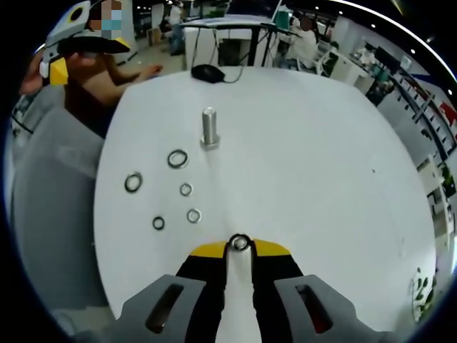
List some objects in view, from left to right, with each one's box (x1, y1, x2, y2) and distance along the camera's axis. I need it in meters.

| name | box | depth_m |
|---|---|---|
| black computer mouse | [191, 64, 225, 84] | 0.341 |
| silver metal bolt | [201, 107, 220, 150] | 0.227 |
| silver metal bolt | [233, 237, 248, 250] | 0.118 |
| white chair | [296, 46, 317, 74] | 1.358 |
| white chair | [313, 47, 339, 77] | 1.287 |

